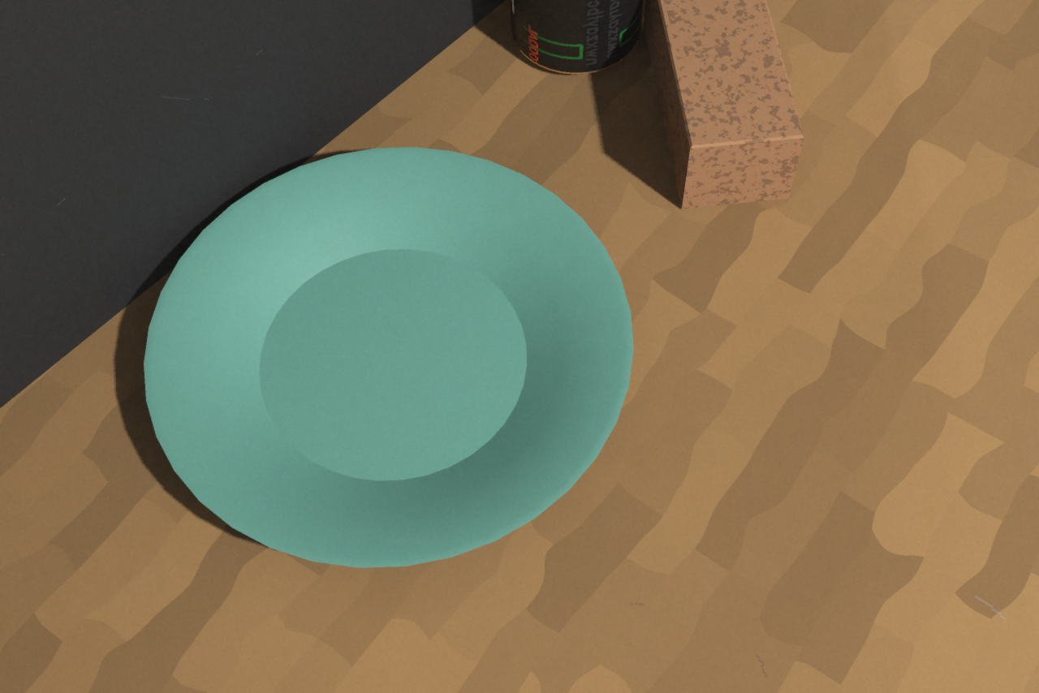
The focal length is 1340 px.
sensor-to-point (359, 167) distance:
0.495m
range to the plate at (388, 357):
0.468m
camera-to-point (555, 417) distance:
0.446m
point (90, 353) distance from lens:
0.476m
